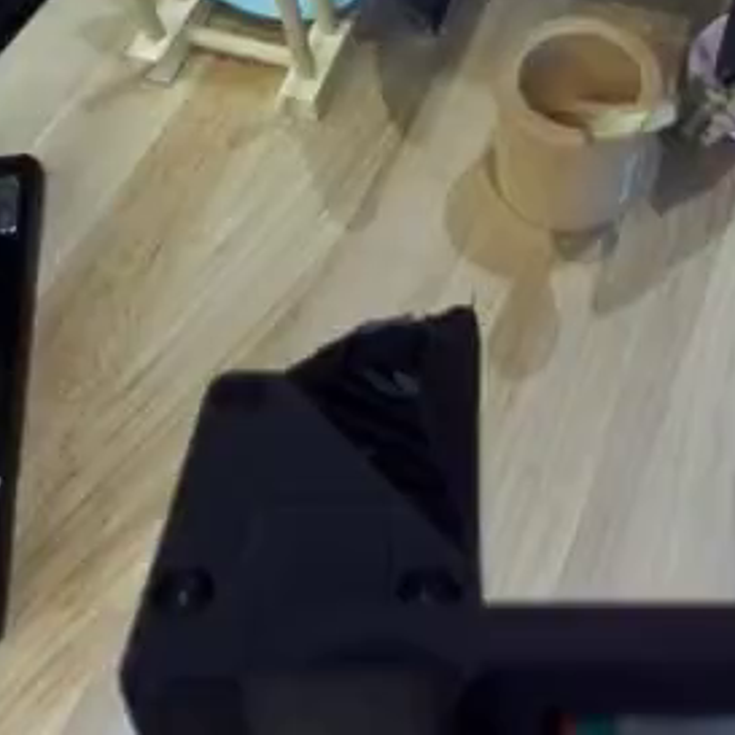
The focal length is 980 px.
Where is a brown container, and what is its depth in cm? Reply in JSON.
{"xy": [582, 76], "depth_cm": 37.0}
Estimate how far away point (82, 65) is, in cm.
42.3
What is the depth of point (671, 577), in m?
0.32
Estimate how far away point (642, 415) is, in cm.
34.3
